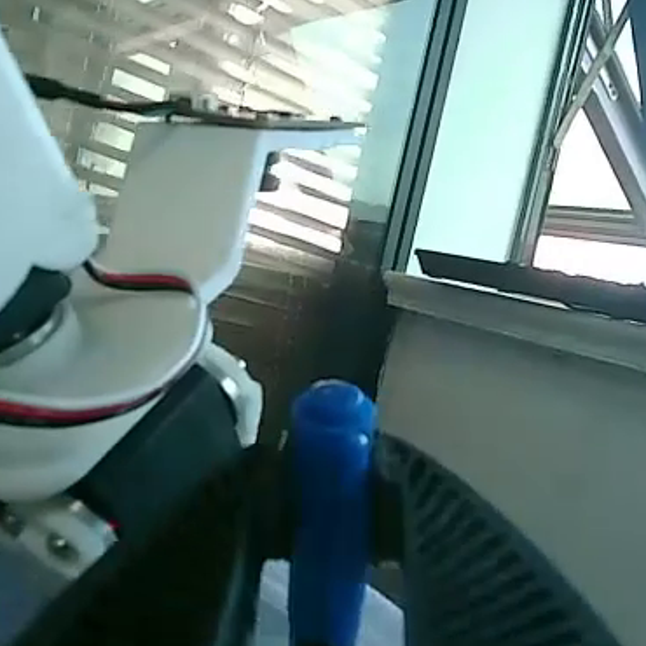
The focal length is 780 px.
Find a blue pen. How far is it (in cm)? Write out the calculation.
Position in the image: (329, 487)
Edge pixels: (292, 550), (368, 552)
Size in the image = sqrt((368 - 292)**2 + (552 - 550)**2) = 76 px
Real size ~ 1.2 cm
Depth = focal length * real size / size in the image = 780 * 1.2 / 76 = 12.3 cm
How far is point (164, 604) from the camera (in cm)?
9.0
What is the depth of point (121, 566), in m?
0.096
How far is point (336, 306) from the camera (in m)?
0.815
